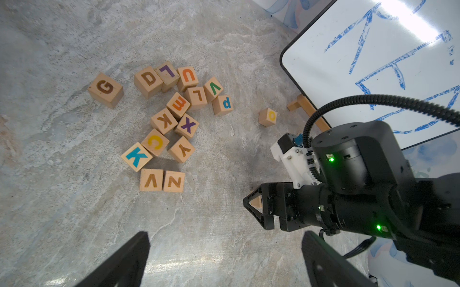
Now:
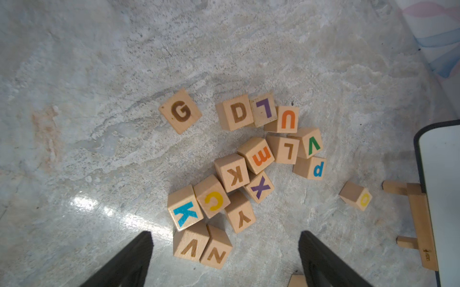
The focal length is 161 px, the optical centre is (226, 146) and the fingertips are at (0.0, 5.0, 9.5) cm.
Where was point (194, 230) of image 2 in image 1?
[148, 167]
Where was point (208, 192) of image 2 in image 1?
[148, 137]
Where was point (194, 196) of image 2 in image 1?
[139, 143]
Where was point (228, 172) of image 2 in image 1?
[158, 119]
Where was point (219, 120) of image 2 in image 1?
[141, 92]
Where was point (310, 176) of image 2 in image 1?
[223, 109]
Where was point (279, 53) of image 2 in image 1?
[169, 39]
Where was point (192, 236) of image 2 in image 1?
[148, 172]
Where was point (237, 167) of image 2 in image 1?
[163, 114]
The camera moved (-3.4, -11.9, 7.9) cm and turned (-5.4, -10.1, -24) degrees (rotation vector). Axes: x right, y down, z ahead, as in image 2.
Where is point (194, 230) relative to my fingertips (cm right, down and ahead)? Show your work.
Same point in image 1: (148, 167)
Lens distortion: small
Without the rotation = (148, 167) rotated by (5.4, 10.1, 24) degrees = (181, 126)
Parallax in y = 126 - 230 = -104 px
Pixels from centre = 126 - 146 = -20 px
Depth = (focal length × move down - pixels from centre × move ahead) / parallax = (161 × (-11.9) - (-20) × 7.9) / (-104) = (-1915.9 - (-158)) / (-104) = -1757.9 / (-104) = 16.9 cm
Right of the camera ≈ -3.4 cm
Down from the camera ≈ 8.3 cm
From the fingertips = (right, down, depth) - fingertips = (-3.4, 8.3, 16.9) - (0.0, 5.0, 9.5) = (-3.4, 3.3, 7.4) cm
Would the fingertips close on that exact spot? no
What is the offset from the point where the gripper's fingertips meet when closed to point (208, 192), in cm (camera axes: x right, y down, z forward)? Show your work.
Same point in image 1: (148, 137)
Lens distortion: small
Without the rotation = (148, 137) rotated by (5.4, 10.1, 24) degrees = (192, 99)
Parallax in y = 99 - 192 = -93 px
Pixels from centre = 99 - 146 = -47 px
Depth = (focal length × move down - pixels from centre × move ahead) / parallax = (161 × (-11.9) - (-47) × 7.9) / (-93) = (-1915.9 - (-371.3)) / (-93) = -1544.6 / (-93) = 16.6 cm
Right of the camera ≈ -1.8 cm
Down from the camera ≈ 4.5 cm
From the fingertips = (right, down, depth) - fingertips = (-1.8, 4.5, 16.6) - (0.0, 5.0, 9.5) = (-1.8, -0.5, 7.1) cm
Would the fingertips close on that exact spot? no
